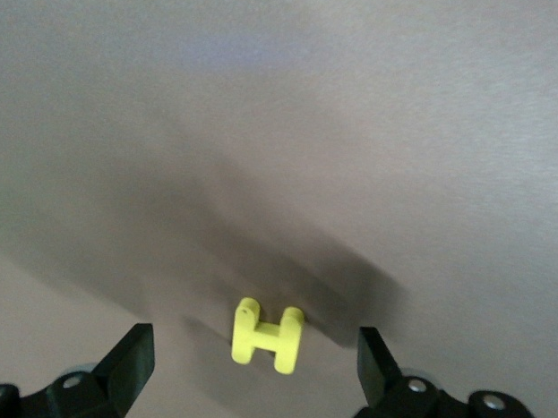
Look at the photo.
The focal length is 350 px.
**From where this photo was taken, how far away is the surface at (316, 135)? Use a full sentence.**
The range from the camera to the surface at (316, 135) is 126 mm.

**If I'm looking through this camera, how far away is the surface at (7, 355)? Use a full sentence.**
The camera is separated from the surface at (7, 355) by 198 mm.

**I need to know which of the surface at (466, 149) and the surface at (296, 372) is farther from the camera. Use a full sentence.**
Of the two, the surface at (466, 149) and the surface at (296, 372), the farther is the surface at (296, 372).

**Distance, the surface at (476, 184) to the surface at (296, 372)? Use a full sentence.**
The distance from the surface at (476, 184) to the surface at (296, 372) is 115 mm.

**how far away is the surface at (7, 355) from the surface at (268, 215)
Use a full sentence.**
The surface at (7, 355) lies at a distance from the surface at (268, 215) of about 182 mm.

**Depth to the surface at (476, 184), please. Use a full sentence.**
The surface at (476, 184) has a depth from the camera of 122 mm.

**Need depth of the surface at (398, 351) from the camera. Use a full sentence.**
The z-distance from the camera to the surface at (398, 351) is 151 mm.

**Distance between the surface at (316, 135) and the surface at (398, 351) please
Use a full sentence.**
Taking depth into account, the surface at (316, 135) and the surface at (398, 351) are 100 mm apart.

